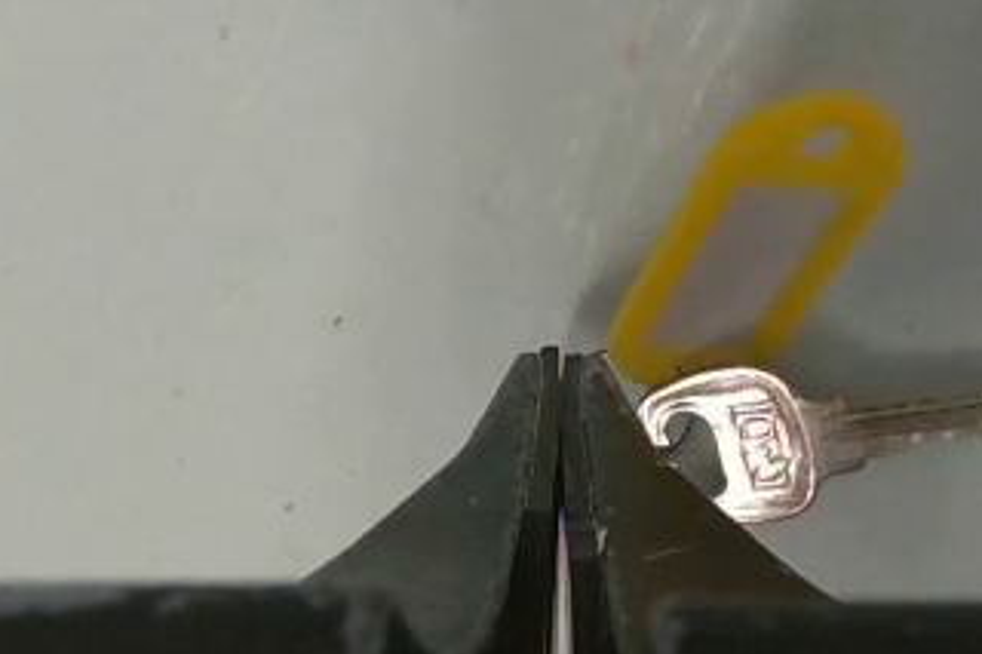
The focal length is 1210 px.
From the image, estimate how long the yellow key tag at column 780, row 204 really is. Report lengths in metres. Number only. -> 0.043
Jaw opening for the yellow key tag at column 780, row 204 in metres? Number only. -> 0.019
